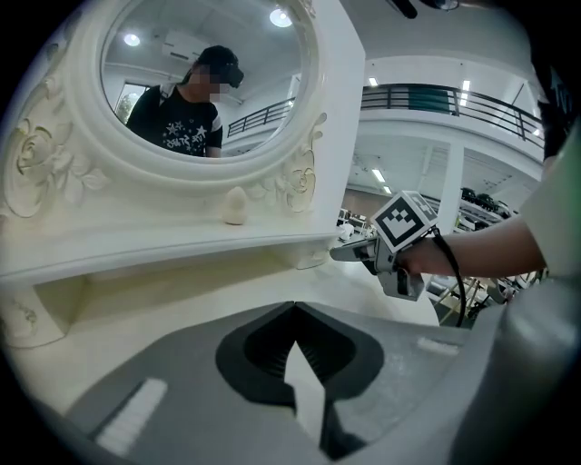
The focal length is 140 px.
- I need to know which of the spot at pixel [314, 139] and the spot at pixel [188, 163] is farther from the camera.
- the spot at pixel [314, 139]
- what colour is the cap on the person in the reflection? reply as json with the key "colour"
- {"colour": "black"}
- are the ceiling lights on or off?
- the ceiling lights are on.
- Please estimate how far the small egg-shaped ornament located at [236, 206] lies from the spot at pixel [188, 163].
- 0.095 m
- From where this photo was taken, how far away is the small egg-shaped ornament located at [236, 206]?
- 0.197 m
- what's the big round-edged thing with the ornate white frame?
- a mirror
